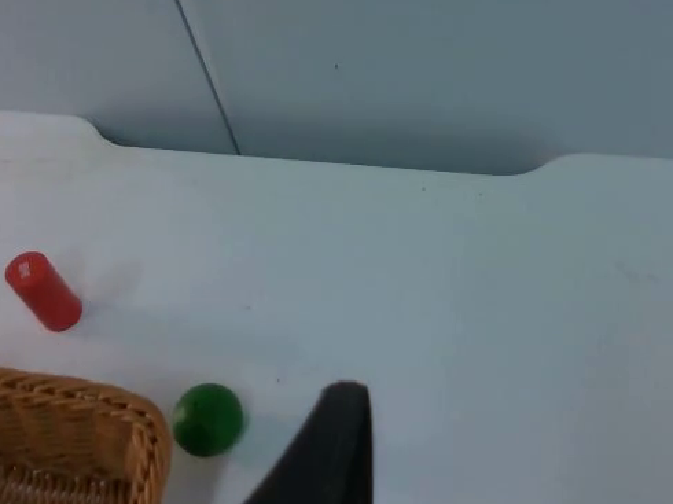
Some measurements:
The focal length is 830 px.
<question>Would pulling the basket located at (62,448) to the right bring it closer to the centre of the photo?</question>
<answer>yes</answer>
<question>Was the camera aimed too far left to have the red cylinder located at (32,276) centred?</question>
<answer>no</answer>
